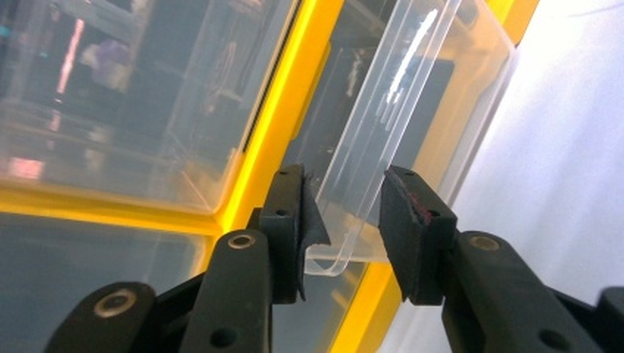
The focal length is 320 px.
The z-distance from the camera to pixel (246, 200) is 11.6 cm.
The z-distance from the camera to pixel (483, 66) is 16.2 cm.
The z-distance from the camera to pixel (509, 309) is 5.2 cm.
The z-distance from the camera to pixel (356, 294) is 18.5 cm.
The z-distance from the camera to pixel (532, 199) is 15.0 cm.
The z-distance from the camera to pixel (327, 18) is 10.9 cm.
